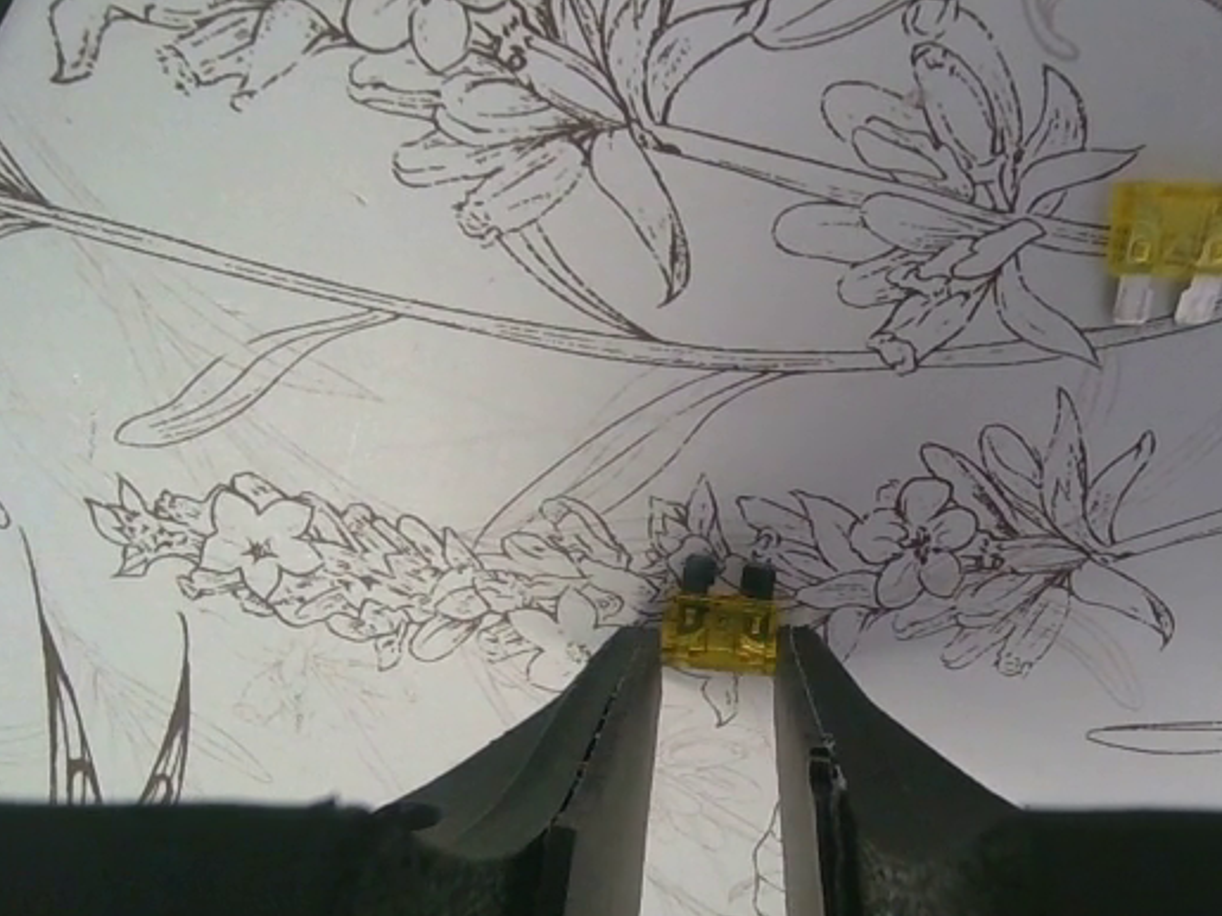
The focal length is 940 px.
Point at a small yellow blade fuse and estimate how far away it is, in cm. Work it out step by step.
Pixel: (1175, 231)
Edge pixels: (1184, 323), (1188, 183)
Size in the image = √((1188 − 1184)² + (323 − 183)²) = 140 px
Actual size ≈ 1.9 cm
Depth = focal length × actual size ÷ size in the image = 940 × 1.9 ÷ 140 = 12.8 cm
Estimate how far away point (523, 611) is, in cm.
14.9
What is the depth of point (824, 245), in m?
0.125
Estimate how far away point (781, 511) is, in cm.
14.2
